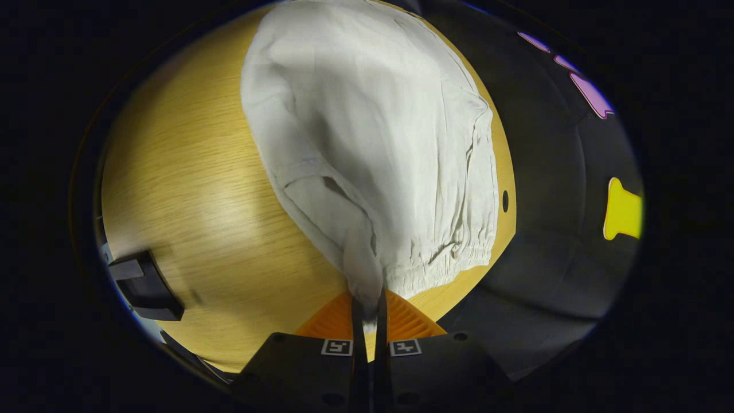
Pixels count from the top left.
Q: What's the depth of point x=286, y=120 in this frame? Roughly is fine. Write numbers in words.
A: ten centimetres
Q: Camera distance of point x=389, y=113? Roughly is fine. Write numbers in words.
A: fourteen centimetres
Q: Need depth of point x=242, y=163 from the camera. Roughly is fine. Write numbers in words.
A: nine centimetres
